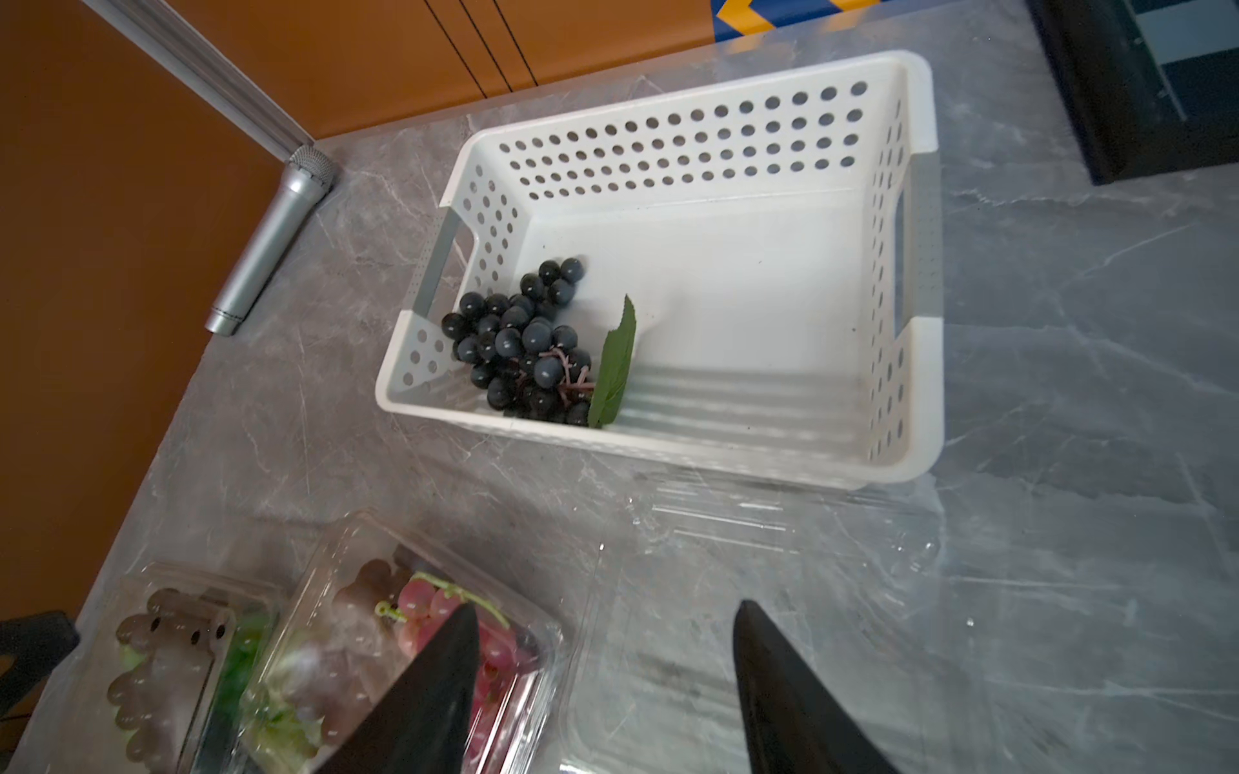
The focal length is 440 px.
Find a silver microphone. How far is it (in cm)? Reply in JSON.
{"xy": [307, 178], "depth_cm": 51.7}
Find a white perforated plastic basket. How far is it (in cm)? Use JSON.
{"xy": [746, 202], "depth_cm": 32.2}
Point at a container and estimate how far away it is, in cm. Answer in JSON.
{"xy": [342, 651], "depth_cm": 24.4}
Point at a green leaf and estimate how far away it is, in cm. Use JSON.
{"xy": [617, 347], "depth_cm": 25.2}
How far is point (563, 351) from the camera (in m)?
0.278
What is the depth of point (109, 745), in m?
0.274
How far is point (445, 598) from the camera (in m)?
0.230
